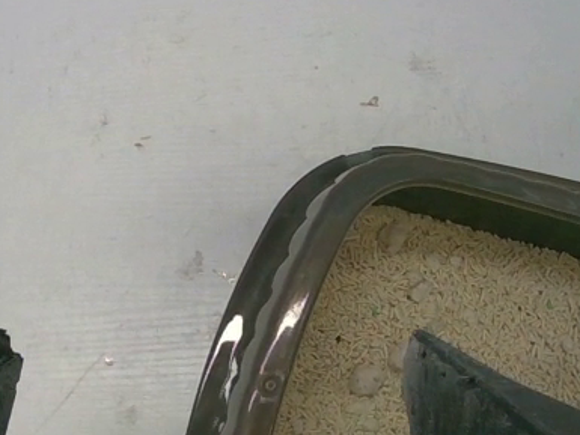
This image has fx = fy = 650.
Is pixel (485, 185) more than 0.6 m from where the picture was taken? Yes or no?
No
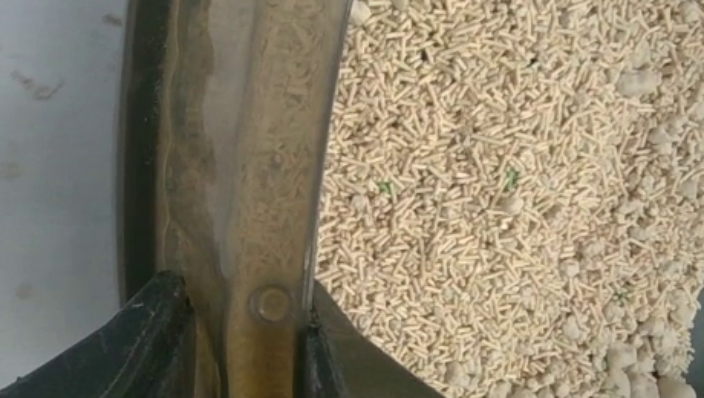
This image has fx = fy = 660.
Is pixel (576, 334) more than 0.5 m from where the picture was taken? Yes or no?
No
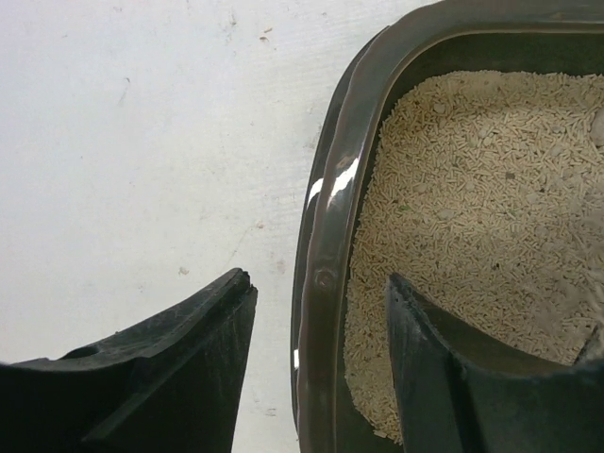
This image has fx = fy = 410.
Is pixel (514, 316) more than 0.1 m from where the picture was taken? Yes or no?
Yes
